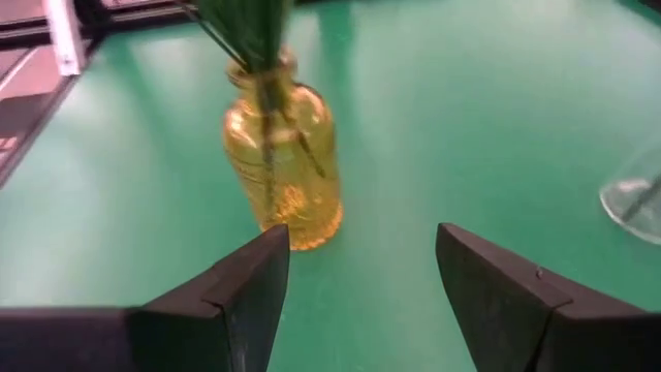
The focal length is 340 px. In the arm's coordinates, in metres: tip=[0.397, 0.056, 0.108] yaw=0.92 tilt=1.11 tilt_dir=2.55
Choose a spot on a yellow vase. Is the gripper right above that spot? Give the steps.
Yellow vase: pixel (284, 165)
Spot straight below the gripper: (373, 352)
Offset right in the image: about -0.037 m
Offset up in the image: about 0.064 m
Image right, in the arm's axes = (cos(yaw), sin(yaw)) = (cos(0.92), sin(0.92)) = (0.606, 0.796)
Image up, in the arm's axes = (-sin(yaw), cos(yaw)) = (-0.796, 0.606)
Move = offset right * image right + offset up * image up = -0.037 * (0.606, 0.796) + 0.064 * (-0.796, 0.606) = (-0.073, 0.009) m
Goal = tip + move = (0.397, 0.056) + (-0.073, 0.009) = (0.324, 0.065) m
Distance to move = sqrt((-0.073)^2 + 0.009^2) = 0.074 m
Lined up (within 0.02 m)? 0.074 >= 0.02, so no
